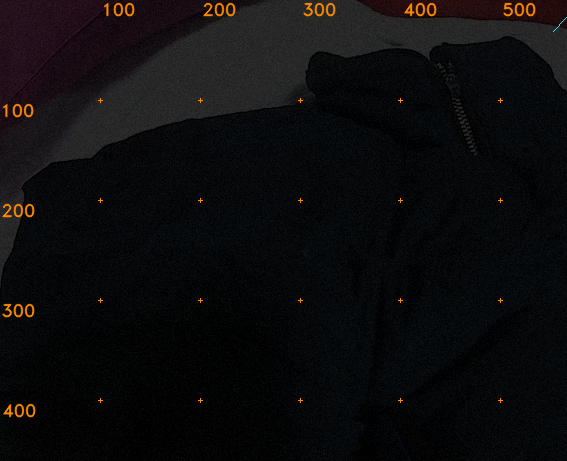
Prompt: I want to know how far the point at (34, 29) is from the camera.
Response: 24.0 cm

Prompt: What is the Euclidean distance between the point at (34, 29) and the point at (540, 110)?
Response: 32.2 cm

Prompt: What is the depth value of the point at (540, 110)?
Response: 23.8 cm

